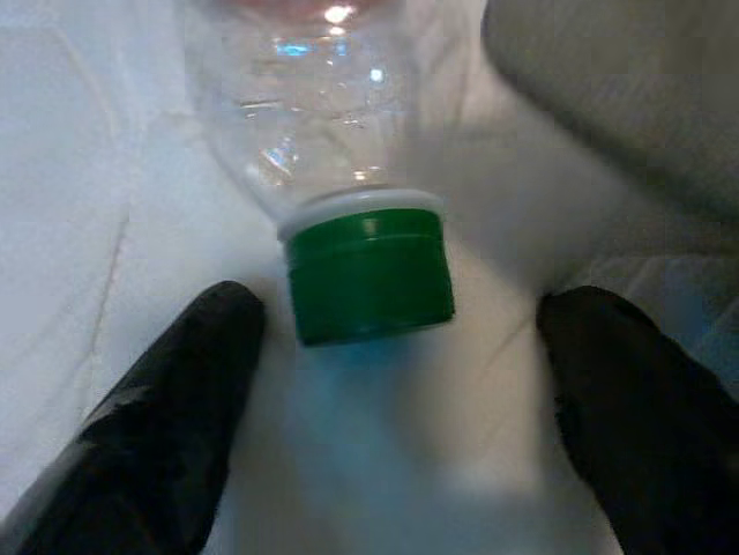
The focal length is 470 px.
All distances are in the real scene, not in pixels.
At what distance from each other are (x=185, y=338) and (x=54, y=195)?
56 mm

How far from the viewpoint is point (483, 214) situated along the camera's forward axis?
0.105 meters

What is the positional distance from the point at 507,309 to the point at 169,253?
75mm

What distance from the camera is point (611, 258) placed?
0.104 metres

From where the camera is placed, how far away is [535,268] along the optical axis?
0.105 metres

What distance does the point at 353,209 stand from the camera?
0.081 metres

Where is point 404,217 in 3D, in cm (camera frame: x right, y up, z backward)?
(0.6, 1.0, -8.1)

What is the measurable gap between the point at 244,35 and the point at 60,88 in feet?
0.145

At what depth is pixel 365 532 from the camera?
9.1 cm

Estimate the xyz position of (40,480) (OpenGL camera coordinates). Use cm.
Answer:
(-3.9, -2.4, -5.6)

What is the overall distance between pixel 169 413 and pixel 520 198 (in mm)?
82

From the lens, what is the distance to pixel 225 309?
8.5 centimetres

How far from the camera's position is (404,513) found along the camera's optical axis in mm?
93

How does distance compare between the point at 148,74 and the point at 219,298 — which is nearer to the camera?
the point at 219,298

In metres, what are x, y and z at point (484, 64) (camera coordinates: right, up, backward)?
(0.026, 0.049, -0.108)

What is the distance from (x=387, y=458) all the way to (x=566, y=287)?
0.178 feet

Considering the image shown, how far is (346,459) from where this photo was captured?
94mm

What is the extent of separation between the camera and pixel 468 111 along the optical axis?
10.7 centimetres

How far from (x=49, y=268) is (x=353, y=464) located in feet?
0.247
